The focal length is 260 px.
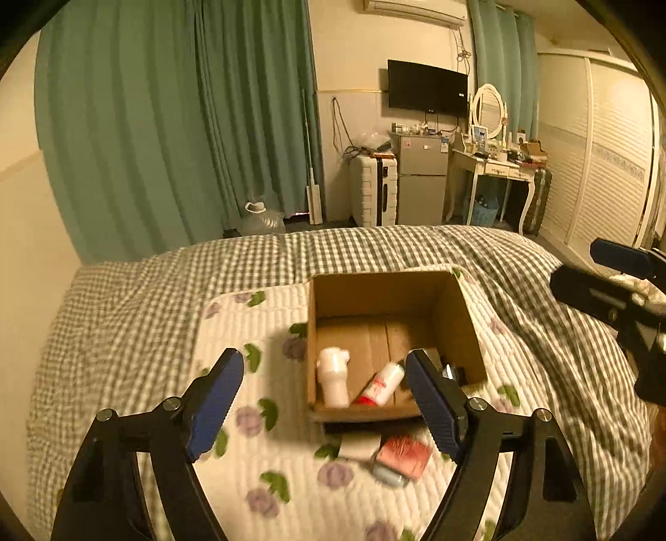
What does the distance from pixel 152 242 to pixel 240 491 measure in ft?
4.219

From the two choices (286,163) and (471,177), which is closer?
(471,177)

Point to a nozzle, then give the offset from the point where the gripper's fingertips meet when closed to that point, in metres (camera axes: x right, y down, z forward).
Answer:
[333, 376], offset (0.014, 0.091, 0.206)

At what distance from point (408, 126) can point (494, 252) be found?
176.8 centimetres

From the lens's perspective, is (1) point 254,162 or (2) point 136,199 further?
(1) point 254,162

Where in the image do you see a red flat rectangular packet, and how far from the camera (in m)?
(401, 455), 0.267 m

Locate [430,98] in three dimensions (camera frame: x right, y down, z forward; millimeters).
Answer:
(879, -1534, 1552)

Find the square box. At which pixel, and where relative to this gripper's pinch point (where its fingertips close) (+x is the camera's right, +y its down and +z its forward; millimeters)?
[377, 332], offset (91, 46, 290)

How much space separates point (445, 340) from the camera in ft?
1.222

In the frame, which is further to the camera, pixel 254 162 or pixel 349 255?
pixel 254 162

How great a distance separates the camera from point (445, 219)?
2.167 metres

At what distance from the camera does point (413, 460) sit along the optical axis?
261mm

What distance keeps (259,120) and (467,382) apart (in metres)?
2.215

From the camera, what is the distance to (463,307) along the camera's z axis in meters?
0.327

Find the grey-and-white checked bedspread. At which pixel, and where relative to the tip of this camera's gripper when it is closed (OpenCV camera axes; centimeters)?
(124, 311), offset (-41.4, 2.2, 28.3)

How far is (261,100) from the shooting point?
1657 mm

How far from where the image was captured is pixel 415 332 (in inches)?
16.35

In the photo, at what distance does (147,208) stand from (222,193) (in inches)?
42.78

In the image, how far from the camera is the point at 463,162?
1709 millimetres

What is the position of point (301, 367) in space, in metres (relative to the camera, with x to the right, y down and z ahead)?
(-0.034, 0.130, 0.386)

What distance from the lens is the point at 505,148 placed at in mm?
1617

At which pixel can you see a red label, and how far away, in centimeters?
(381, 383), 33.0 centimeters

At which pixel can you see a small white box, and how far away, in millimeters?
(359, 445), 291 millimeters
